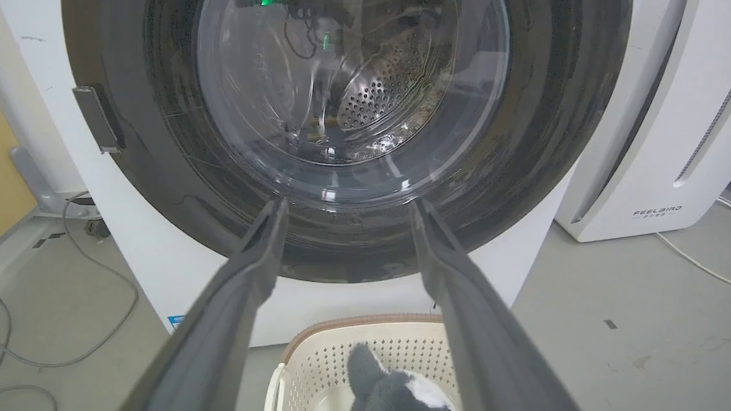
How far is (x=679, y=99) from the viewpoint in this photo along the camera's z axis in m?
0.560

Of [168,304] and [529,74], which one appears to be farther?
[168,304]

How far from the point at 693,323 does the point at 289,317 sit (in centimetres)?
80.5

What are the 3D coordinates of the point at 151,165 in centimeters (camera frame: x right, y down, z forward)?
(-21.1, -3.9, 29.2)

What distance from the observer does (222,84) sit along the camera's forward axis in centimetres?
30.1

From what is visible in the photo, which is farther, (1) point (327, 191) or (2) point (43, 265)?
(2) point (43, 265)

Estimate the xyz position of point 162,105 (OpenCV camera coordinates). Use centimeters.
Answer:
(-18.9, -9.3, 27.5)

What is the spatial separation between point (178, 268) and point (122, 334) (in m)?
0.342

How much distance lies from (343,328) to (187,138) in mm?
326

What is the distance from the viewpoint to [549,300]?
0.675 m

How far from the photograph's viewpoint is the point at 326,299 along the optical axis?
0.495 metres

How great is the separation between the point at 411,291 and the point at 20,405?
0.695m

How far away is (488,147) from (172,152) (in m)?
0.334

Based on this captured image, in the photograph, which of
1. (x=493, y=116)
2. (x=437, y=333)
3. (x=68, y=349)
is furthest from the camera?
(x=68, y=349)

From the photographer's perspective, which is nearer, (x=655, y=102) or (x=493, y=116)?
(x=493, y=116)

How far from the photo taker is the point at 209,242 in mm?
349

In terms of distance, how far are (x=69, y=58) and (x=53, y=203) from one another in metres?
0.865

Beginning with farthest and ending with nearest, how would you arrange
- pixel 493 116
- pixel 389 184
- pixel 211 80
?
1. pixel 389 184
2. pixel 493 116
3. pixel 211 80

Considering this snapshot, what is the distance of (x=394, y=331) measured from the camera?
47.5 centimetres

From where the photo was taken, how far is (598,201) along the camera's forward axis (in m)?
0.729

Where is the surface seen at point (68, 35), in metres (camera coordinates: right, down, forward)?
(-0.236, -0.135, 0.220)

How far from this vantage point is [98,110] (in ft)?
0.818

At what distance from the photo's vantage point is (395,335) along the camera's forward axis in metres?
0.479
